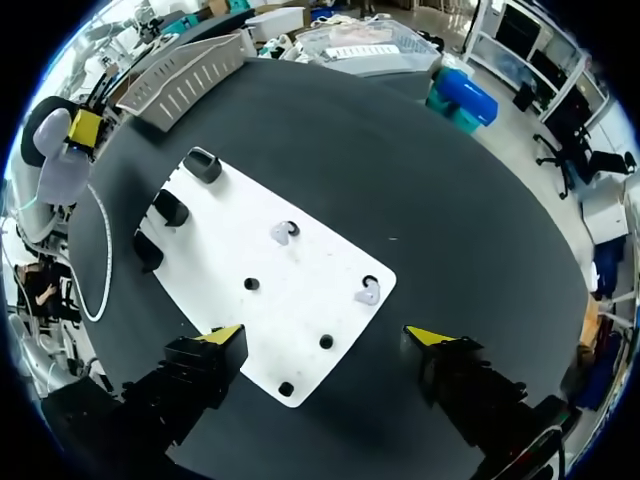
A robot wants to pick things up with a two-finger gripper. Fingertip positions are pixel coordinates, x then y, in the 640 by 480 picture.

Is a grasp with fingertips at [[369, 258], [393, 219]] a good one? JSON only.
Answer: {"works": false, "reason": "misses"}

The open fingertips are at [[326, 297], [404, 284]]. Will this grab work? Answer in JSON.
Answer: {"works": true}

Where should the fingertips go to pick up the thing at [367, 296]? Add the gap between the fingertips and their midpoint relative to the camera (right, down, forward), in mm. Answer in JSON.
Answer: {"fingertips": [[343, 282], [388, 294]], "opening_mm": 38, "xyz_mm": [34, 30, 165]}

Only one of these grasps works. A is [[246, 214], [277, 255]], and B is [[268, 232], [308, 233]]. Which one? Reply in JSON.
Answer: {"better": "B", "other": "slips"}

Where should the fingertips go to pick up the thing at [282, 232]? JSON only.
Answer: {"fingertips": [[268, 241], [306, 238]]}

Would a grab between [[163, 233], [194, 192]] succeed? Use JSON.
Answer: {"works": true}

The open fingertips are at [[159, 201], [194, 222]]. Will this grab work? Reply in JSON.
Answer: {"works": true}

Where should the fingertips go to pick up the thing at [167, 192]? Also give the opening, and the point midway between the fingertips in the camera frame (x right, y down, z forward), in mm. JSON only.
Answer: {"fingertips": [[165, 228], [187, 193]], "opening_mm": 49, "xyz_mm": [-171, -47, 197]}

